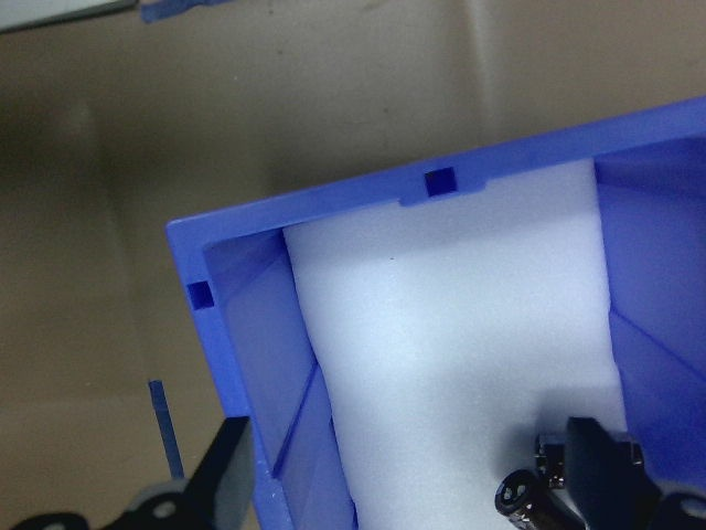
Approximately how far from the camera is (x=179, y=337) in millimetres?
342

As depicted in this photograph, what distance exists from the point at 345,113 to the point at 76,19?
0.565 feet

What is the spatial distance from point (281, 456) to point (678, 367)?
18.5 centimetres

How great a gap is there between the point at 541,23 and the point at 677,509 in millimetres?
264

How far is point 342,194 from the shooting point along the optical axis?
183mm

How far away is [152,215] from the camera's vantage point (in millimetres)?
327

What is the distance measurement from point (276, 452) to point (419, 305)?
12.5 cm

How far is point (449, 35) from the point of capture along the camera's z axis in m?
0.29

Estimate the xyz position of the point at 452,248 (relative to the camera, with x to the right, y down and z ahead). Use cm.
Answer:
(5.6, -1.0, 29.8)

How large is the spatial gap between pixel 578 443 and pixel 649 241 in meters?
0.15

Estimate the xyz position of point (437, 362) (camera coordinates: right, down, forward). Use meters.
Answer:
(0.049, 0.059, 0.312)

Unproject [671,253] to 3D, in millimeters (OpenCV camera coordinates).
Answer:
(137, -5, 223)

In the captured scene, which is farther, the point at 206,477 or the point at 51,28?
the point at 51,28

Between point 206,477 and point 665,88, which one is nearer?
point 206,477

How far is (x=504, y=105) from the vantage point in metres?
0.29

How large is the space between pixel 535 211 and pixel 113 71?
0.27 m

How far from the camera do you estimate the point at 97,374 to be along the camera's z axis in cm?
35.3

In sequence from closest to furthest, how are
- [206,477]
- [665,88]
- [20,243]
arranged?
[206,477], [665,88], [20,243]

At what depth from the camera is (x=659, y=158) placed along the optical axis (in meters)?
0.22

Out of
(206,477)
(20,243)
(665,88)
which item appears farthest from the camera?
(20,243)

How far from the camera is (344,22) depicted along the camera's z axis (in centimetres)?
29.4

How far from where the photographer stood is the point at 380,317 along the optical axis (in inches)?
12.18

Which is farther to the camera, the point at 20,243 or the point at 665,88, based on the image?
the point at 20,243
